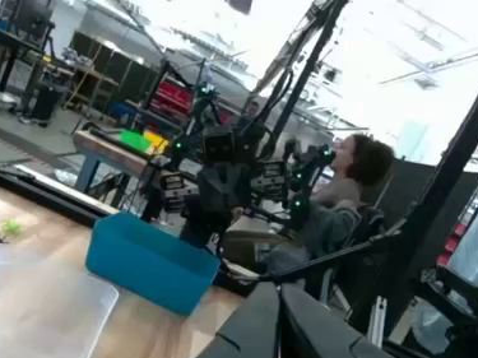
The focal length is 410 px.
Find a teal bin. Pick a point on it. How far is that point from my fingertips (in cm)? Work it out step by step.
Where the fingertips would meet: pixel (281, 305), depth ≈ 11.0 cm
Teal bin: pixel (148, 261), depth ≈ 57.0 cm
Forward = object depth − fingertip depth = 57.0 − 11.0 = 46.0 cm
Right of the fingertips ≈ -14.1 cm
Down from the fingertips ≈ 2.1 cm
Total distance = √(forward² + right² + down²) = √(46.0² + (-14.1)² + 2.1²) = 48.2 cm
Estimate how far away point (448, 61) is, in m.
4.148
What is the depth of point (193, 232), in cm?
73.4
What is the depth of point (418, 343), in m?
2.818
